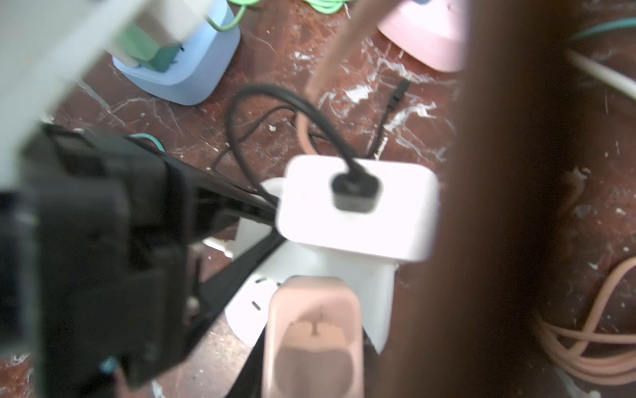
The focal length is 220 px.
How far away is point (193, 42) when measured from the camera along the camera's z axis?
7.53 inches

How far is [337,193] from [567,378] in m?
0.176

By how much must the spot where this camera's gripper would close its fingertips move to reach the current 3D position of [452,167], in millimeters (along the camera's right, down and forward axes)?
(105, -73, 68)

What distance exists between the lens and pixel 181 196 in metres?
0.065

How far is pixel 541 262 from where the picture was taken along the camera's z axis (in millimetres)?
140

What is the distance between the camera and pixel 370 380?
64 mm

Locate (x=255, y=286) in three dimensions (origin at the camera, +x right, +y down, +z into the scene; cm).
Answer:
(-3.3, 4.8, 13.5)

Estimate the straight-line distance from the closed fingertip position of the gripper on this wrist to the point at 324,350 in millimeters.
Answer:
40

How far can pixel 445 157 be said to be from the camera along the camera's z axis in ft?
0.541

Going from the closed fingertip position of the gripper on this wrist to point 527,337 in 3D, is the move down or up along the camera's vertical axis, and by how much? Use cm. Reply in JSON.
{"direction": "down", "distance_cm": 2.5}

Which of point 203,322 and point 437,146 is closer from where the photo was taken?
point 203,322

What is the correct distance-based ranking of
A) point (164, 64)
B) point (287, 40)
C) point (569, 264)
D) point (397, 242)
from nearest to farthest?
point (397, 242), point (569, 264), point (164, 64), point (287, 40)

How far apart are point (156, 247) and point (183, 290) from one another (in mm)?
16

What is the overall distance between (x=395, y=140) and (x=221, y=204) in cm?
14.3

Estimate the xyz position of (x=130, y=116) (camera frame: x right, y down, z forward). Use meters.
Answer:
(-0.181, -0.079, 0.225)

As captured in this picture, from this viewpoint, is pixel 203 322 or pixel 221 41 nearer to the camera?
pixel 203 322

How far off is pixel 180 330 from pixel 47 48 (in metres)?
0.078

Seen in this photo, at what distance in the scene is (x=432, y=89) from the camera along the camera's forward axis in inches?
7.05

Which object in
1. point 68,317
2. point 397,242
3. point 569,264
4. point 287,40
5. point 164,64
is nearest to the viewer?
point 68,317

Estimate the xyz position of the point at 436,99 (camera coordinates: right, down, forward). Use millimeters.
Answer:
(100, -75, 177)

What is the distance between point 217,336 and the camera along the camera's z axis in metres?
0.161

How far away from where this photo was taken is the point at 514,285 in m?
0.139

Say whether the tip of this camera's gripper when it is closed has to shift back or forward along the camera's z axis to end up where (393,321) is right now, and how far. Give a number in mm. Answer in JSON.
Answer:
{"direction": "forward", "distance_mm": 51}

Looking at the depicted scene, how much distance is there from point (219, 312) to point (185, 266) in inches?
1.32

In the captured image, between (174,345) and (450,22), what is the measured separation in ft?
0.754

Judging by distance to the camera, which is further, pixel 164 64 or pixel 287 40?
pixel 287 40

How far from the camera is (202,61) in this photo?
0.189 m
